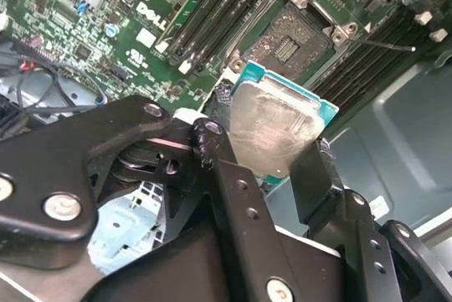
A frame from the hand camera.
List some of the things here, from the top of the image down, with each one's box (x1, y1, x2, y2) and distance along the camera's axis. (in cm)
1. light blue plastic part: [232, 61, 339, 127]; 13.3 cm
2. light blue plastic part: [88, 182, 166, 274]; 28.3 cm

